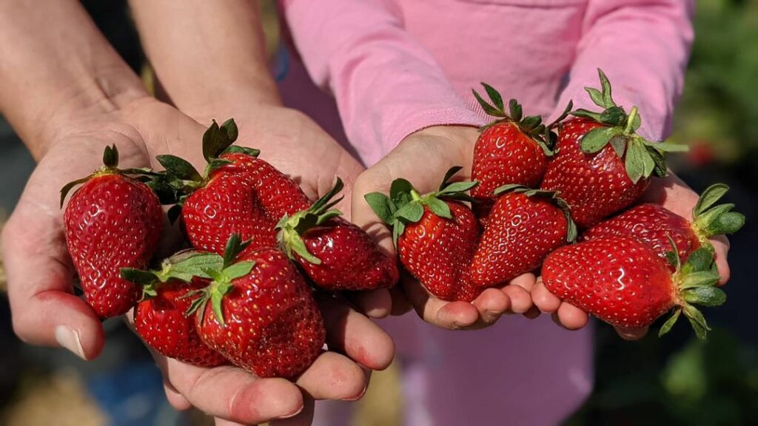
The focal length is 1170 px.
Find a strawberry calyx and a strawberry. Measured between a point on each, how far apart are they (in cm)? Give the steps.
Strawberry calyx: pixel (623, 134), depth: about 45.4 cm
Strawberry: pixel (633, 282), depth: about 43.1 cm
Offset in the image plane: about 5.6 cm
Depth offset = 45.4 - 43.1 = 2.3 cm
Total distance = sqrt(offset in the image plane^2 + depth offset^2) = sqrt(5.6^2 + 2.3^2) = 6.1 cm
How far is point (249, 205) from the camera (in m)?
0.444
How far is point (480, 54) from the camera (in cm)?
54.3
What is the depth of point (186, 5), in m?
0.558
